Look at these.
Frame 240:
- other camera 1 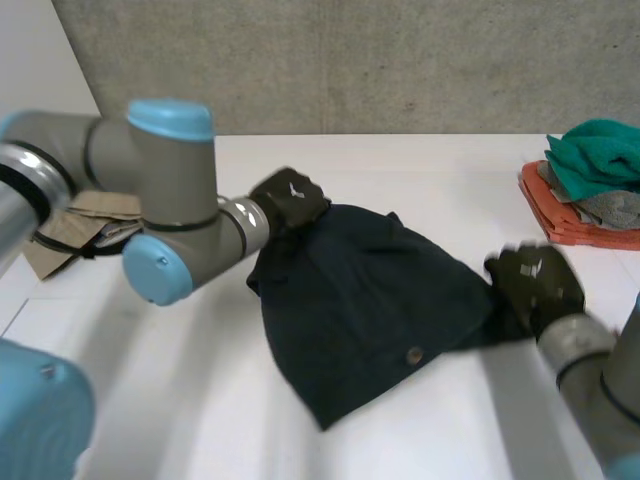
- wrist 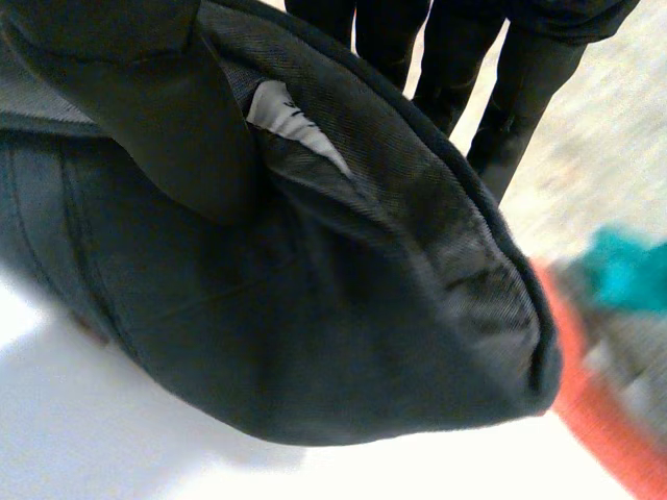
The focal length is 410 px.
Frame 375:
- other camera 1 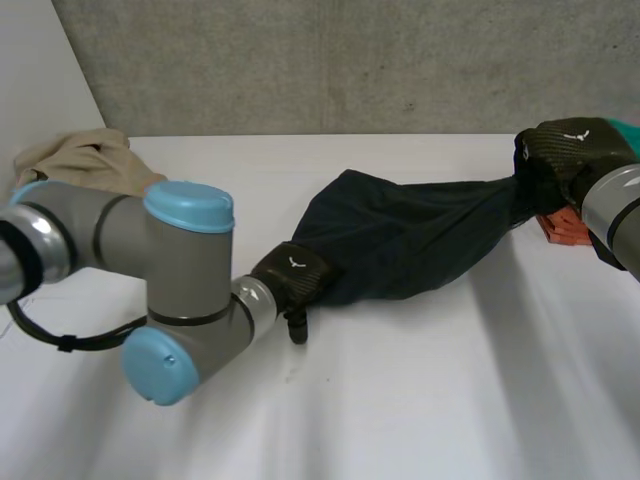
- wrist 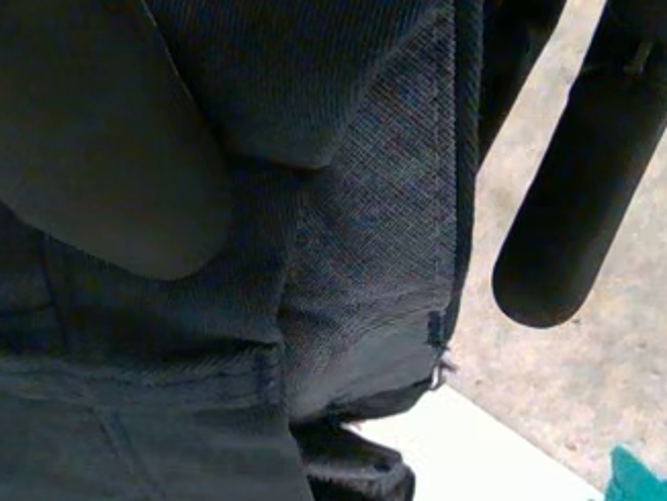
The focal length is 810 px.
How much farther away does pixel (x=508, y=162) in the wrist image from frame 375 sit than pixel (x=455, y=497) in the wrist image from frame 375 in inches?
~4.4 inches
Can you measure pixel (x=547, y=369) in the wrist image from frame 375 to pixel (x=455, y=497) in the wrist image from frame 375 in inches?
~7.1 inches
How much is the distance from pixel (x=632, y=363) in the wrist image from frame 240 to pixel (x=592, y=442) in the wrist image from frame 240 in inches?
~2.5 inches
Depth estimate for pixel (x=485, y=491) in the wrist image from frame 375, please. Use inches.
~22.3 inches
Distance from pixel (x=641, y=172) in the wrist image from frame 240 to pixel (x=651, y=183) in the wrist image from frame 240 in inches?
~0.9 inches
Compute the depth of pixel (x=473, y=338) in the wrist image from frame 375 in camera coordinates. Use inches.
~26.9 inches
